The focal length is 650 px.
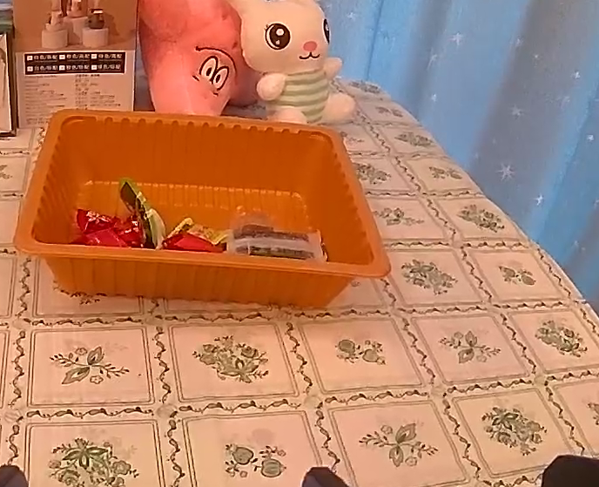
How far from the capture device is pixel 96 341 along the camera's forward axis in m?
0.451

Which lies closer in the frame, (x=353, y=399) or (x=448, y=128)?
(x=353, y=399)

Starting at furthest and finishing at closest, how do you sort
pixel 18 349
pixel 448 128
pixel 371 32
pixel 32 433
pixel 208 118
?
pixel 448 128, pixel 371 32, pixel 208 118, pixel 18 349, pixel 32 433

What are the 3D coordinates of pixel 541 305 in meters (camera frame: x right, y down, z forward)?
(0.236, 0.053, 0.597)

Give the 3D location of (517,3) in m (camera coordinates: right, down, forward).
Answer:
(0.366, -0.390, 0.968)

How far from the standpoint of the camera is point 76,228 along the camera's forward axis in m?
0.548

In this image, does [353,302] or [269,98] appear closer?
[353,302]

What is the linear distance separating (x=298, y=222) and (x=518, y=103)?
61.6cm

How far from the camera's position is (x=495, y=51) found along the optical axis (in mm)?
1018

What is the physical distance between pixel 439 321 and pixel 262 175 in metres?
0.223

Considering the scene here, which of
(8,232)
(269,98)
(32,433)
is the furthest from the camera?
(269,98)

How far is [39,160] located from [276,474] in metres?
0.318

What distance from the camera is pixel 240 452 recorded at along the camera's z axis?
0.398 metres

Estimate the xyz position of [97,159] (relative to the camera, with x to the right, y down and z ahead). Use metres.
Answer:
(-0.190, -0.083, 0.600)

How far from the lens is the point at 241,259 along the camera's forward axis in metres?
0.458

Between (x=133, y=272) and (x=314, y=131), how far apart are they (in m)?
0.251

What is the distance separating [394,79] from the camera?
1046 mm

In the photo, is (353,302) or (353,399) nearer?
(353,399)

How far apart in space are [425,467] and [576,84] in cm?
79.7

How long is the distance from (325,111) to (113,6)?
27.6 cm

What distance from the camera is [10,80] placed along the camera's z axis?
0.640 meters

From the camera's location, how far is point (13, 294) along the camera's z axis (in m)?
0.472

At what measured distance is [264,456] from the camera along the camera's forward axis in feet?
1.314
